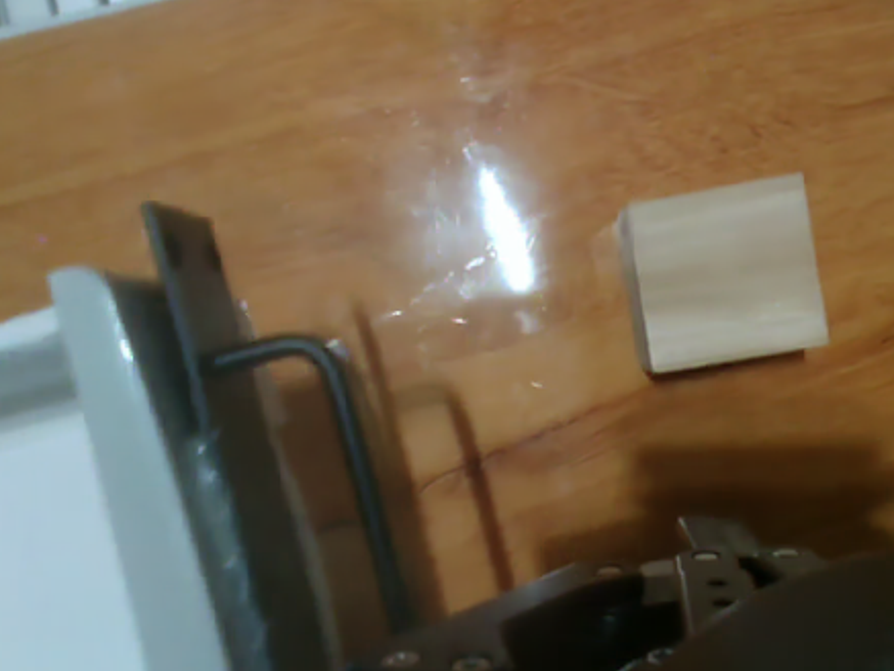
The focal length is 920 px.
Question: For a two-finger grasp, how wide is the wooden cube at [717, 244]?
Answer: 6.3 cm

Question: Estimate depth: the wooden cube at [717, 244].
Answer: 31.1 cm

